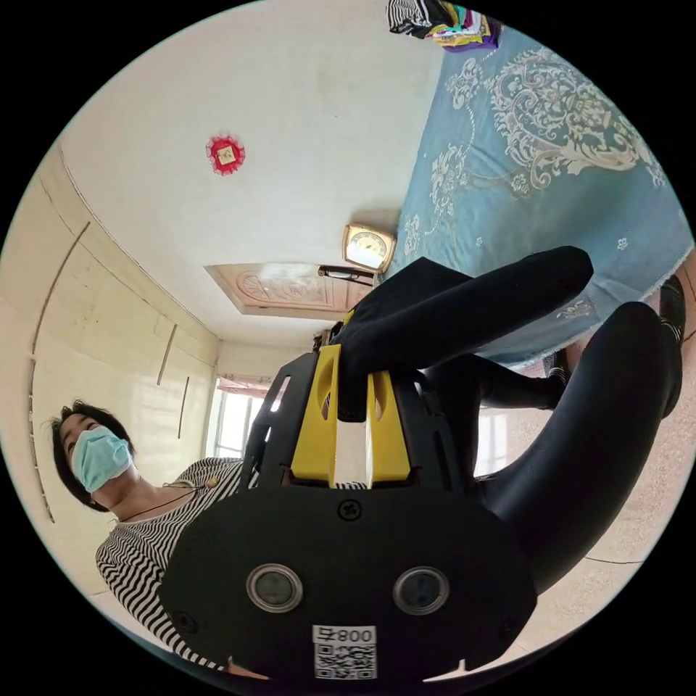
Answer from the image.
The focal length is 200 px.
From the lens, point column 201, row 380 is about 3.2 meters away.
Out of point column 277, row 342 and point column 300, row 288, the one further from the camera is point column 277, row 342.
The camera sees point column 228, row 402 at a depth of 3.7 meters.
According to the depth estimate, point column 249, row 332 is 3.3 meters from the camera.
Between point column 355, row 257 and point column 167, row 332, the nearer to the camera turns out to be point column 355, row 257.
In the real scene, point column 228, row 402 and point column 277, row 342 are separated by 1.7 meters, point to point.
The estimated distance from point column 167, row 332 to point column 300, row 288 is 2.1 meters.
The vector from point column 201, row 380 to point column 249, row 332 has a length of 1.4 meters.
